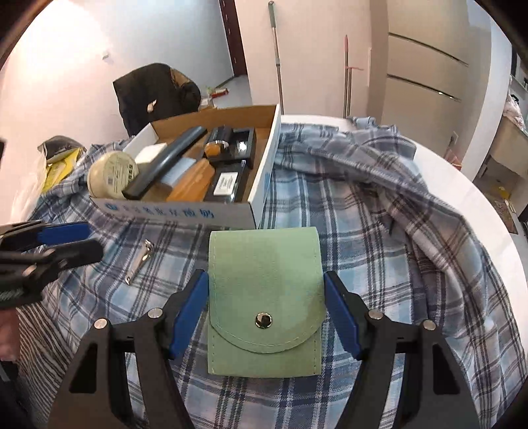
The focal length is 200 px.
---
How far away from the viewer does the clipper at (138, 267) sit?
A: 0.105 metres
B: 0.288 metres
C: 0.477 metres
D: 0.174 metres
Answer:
D
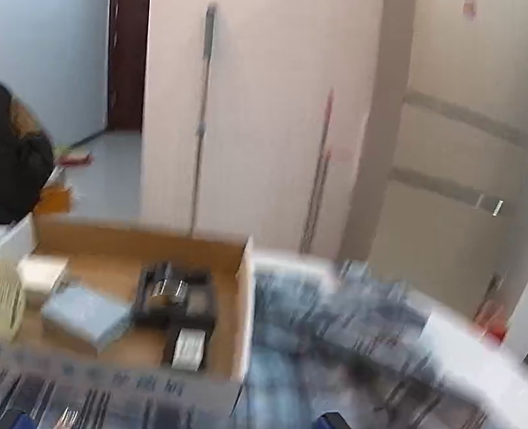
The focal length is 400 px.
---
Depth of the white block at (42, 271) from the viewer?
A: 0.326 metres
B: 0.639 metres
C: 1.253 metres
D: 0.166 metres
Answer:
A
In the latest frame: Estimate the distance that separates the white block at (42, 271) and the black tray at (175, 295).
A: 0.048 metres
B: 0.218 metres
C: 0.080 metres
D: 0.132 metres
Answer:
D
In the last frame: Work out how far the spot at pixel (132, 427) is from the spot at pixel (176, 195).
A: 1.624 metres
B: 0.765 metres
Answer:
A
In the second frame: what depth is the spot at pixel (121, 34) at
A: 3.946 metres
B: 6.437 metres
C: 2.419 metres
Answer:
A
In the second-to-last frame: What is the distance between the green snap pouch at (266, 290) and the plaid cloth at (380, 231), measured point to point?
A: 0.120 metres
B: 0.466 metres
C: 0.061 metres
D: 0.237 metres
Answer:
A
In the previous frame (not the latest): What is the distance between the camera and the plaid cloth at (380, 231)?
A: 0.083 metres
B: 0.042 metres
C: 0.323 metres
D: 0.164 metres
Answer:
D
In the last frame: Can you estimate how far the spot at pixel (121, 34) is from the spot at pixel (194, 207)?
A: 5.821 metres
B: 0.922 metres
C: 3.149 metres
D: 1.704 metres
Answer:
C
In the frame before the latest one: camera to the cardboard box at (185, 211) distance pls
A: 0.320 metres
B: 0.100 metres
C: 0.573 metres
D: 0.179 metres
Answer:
D
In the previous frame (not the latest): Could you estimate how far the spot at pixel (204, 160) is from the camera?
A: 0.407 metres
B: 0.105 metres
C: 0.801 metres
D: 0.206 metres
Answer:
D
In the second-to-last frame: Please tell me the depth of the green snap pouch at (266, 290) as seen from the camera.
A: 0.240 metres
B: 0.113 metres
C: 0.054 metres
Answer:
B
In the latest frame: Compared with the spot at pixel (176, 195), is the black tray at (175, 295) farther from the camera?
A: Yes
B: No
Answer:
B
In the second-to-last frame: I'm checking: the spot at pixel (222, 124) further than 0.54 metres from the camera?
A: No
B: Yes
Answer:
A
